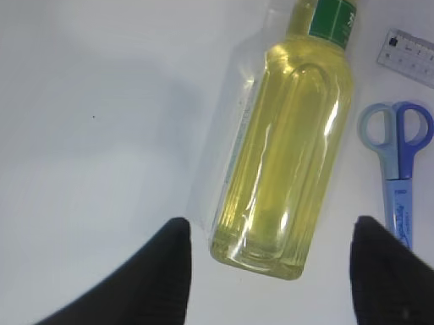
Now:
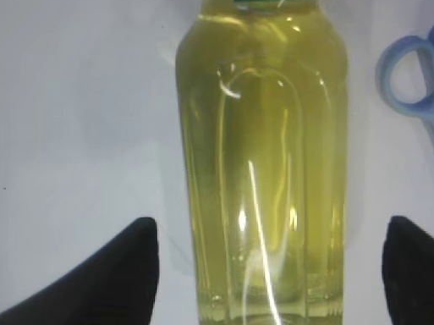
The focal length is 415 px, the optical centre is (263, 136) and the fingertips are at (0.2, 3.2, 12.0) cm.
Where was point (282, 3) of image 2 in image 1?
[329, 44]
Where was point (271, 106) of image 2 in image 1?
[309, 98]
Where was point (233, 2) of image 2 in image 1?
[306, 34]
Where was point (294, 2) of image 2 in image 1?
[335, 45]
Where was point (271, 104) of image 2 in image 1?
[310, 97]
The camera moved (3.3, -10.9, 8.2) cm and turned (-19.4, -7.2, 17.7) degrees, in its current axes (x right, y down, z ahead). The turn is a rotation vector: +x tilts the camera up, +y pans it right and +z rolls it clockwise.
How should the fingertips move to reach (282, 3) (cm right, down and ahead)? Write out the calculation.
Same point in image 1: (329, 44)
Lens distortion: small
Without the rotation = (329, 44) rotated by (19.4, 7.2, -17.7) degrees = (337, -154)
Disparity in y = -154 - 3 = -157 px
Pixels from centre = -154 - 136 = -290 px
Depth = (focal length * move down - pixels from centre * move ahead) / disparity = (415 * (-10.9) - (-290) * 8.2) / (-157) = (-4523.5 - (-2378)) / (-157) = -2145.5 / (-157) = 13.7 cm
Right of the camera = (x - centre x) * depth / focal length = (282 - 263) * 13.7 / 415 = 0.6 cm
Down from the camera = (y - centre y) * depth / focal length = (3 - 136) * 13.7 / 415 = -4.4 cm
From the fingertips = (right, down, depth) - fingertips = (0.6, -4.4, 13.7) - (0.2, 3.2, 12.0) = (0.4, -7.6, 1.7) cm
If I closed now, would that point be between the fingertips? no
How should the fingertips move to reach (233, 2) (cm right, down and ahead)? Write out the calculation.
Same point in image 1: (306, 34)
Lens distortion: small
Without the rotation = (306, 34) rotated by (19.4, 7.2, -17.7) degrees = (307, -157)
Disparity in y = -157 - 2 = -159 px
Pixels from centre = -157 - 136 = -293 px
Depth = (focal length * move down - pixels from centre * move ahead) / disparity = (415 * (-10.9) - (-293) * 8.2) / (-159) = (-4523.5 - (-2402.6)) / (-159) = -2120.9 / (-159) = 13.3 cm
Right of the camera = (x - centre x) * depth / focal length = (233 - 263) * 13.3 / 415 = -1.0 cm
Down from the camera = (y - centre y) * depth / focal length = (2 - 136) * 13.3 / 415 = -4.3 cm
From the fingertips = (right, down, depth) - fingertips = (-1.0, -4.3, 13.3) - (0.2, 3.2, 12.0) = (-1.2, -7.5, 1.3) cm
If I closed now, would that point be between the fingertips? no
